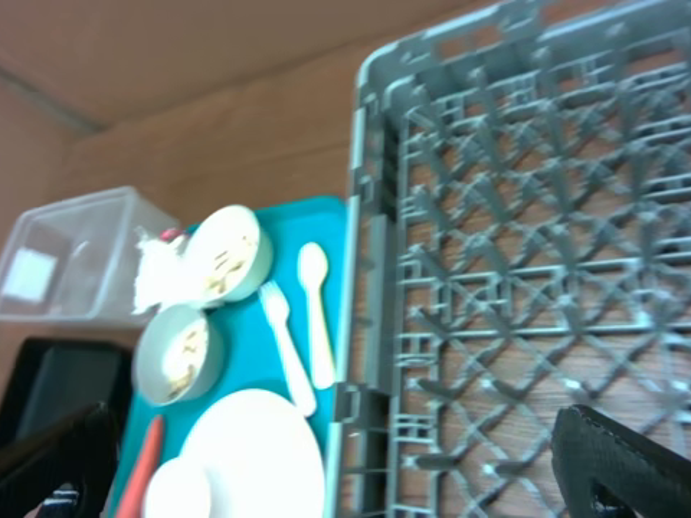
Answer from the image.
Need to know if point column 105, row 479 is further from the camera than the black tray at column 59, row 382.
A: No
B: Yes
A

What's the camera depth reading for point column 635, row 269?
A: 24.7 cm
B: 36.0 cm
B

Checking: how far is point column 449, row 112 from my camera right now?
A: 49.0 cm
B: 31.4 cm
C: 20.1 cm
A

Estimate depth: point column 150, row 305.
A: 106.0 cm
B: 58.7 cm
B

